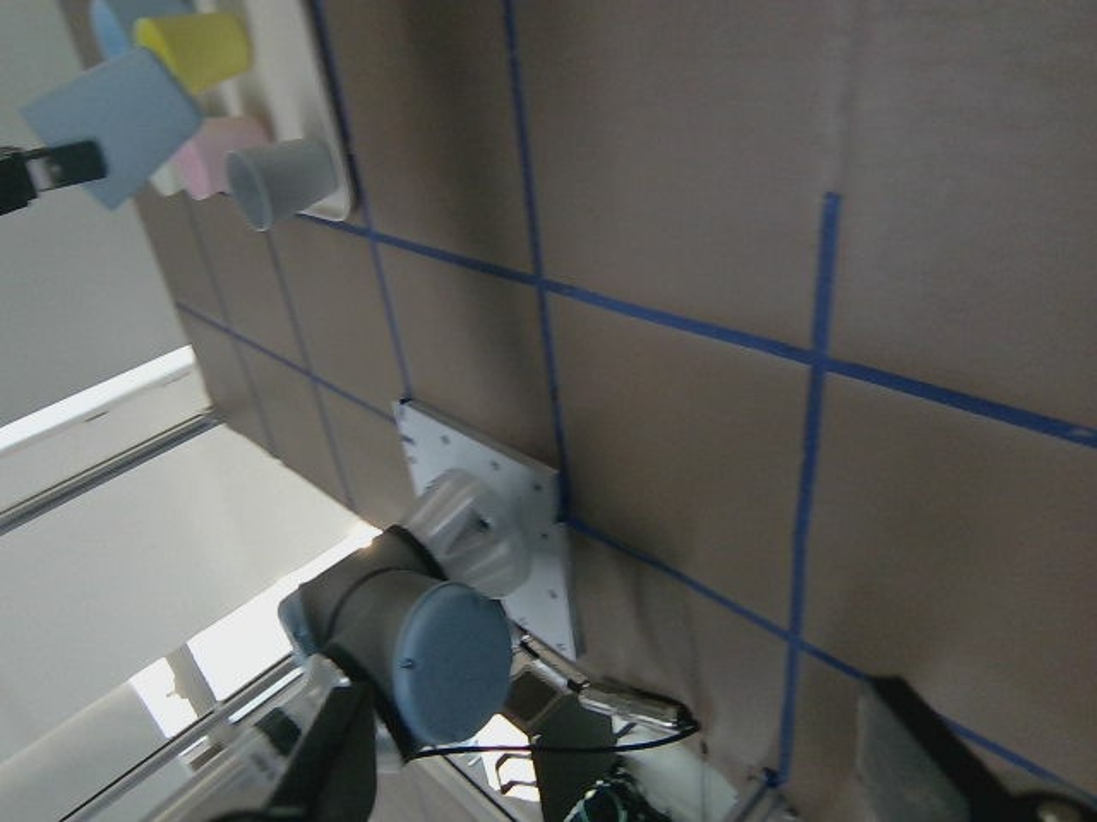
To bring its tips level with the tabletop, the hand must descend 32 centimeters.
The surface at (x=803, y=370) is 0 centimeters above the tabletop.
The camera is 39 centimeters above the tabletop.
